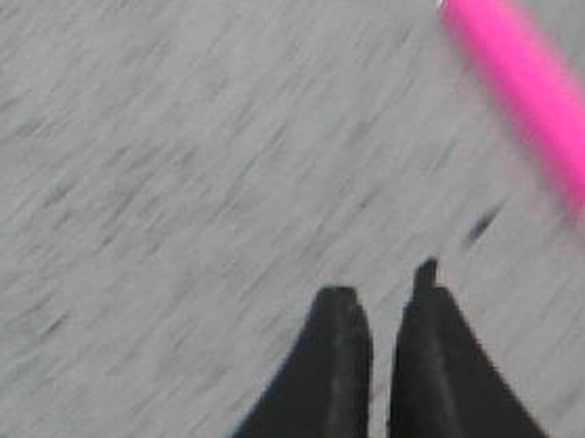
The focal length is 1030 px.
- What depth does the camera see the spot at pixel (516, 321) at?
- Approximately 8.2 inches
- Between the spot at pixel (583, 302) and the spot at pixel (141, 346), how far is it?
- Approximately 3.5 inches
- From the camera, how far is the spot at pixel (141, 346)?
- Approximately 7.7 inches
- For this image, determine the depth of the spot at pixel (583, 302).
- Approximately 8.4 inches
